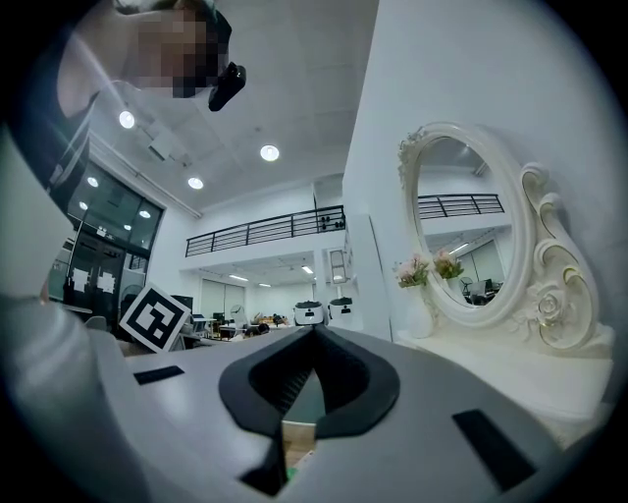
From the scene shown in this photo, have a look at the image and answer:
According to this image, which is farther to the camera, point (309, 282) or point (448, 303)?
point (309, 282)

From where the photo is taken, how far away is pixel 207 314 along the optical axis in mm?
4639

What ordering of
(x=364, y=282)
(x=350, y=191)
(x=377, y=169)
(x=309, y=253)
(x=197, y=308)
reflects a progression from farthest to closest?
(x=197, y=308), (x=309, y=253), (x=350, y=191), (x=364, y=282), (x=377, y=169)

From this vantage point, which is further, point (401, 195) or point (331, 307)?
point (331, 307)

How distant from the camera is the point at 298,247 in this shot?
12.315 feet

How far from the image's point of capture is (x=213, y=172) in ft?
14.061

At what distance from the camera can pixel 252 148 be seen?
3879 millimetres

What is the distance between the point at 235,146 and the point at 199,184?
175.6 cm

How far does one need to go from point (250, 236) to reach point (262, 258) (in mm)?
855

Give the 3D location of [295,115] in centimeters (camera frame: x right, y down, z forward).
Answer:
(-50.8, -373.3, 320.1)

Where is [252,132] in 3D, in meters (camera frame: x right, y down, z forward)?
(-1.786, -3.464, 3.426)

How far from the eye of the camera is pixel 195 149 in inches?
134.09

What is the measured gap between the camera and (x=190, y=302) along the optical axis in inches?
96.02

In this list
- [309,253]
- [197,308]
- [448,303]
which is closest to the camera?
[448,303]

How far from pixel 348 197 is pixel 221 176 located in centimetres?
467.9

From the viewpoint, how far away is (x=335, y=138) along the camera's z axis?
3885mm

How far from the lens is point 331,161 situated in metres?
4.307

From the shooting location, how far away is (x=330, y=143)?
4057mm

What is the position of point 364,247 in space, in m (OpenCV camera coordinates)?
(0.483, -0.046, 1.386)

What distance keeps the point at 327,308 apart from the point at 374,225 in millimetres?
2274

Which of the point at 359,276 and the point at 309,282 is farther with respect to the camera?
the point at 309,282

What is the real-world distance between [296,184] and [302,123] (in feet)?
6.094

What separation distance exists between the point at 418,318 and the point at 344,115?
498.8 centimetres
